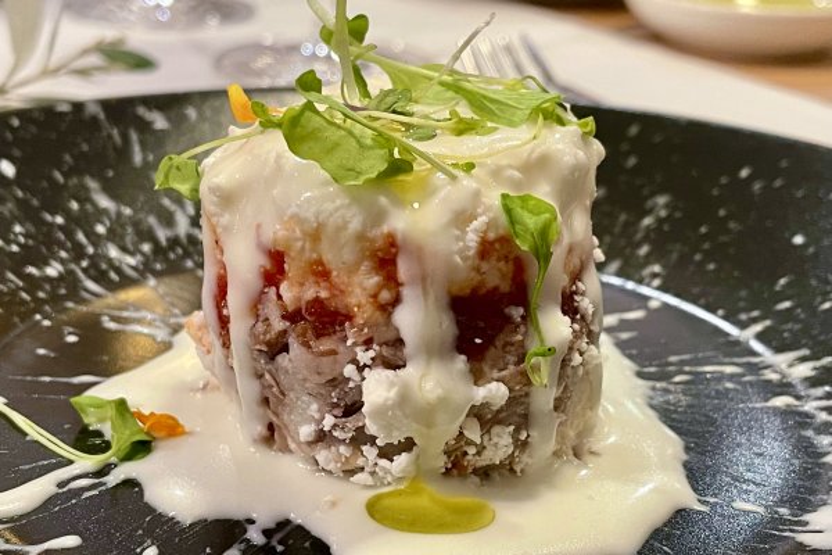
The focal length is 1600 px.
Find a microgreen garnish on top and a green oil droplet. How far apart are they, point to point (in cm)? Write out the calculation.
Microgreen garnish on top: at (538, 244), depth ≈ 28.8 cm
Green oil droplet: at (429, 511), depth ≈ 29.6 cm
Offset across the image ≈ 5.3 cm
Depth offset = 29.6 − 28.8 = 0.8 cm
Straight-line distance = √(offset across the image² + depth offset²) = √(5.3² + 0.8²) = 5.4 cm
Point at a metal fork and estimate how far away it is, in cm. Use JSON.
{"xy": [516, 63], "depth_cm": 54.3}
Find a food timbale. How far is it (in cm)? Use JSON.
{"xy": [404, 305], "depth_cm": 29.2}
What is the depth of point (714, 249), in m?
0.393
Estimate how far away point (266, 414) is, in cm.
31.5
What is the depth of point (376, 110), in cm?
30.8
